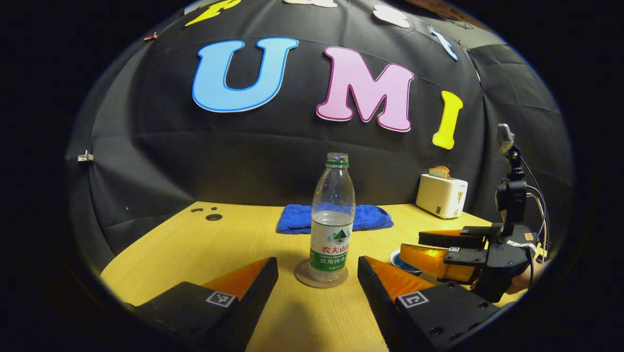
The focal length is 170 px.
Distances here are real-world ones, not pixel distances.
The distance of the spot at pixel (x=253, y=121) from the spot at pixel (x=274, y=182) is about 224 mm.
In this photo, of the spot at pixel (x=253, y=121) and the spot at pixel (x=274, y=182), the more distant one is the spot at pixel (x=274, y=182).
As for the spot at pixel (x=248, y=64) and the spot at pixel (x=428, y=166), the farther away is the spot at pixel (x=428, y=166).
